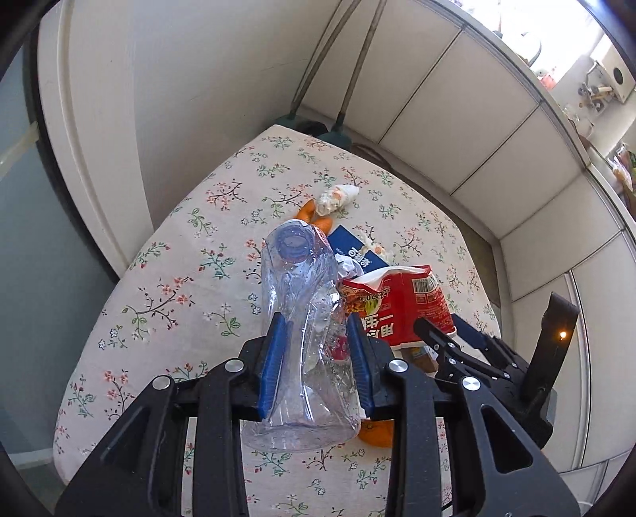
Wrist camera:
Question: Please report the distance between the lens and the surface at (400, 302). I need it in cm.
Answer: About 24.0 cm from the camera.

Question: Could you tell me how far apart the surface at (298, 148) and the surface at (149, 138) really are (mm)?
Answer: Best guess: 257 mm.

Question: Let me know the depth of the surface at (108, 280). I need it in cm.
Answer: I'd estimate 20.9 cm.

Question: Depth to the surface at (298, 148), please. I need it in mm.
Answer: Its depth is about 394 mm.

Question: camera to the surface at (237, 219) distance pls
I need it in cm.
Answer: About 28.6 cm.

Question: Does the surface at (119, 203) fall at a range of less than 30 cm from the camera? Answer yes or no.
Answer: yes

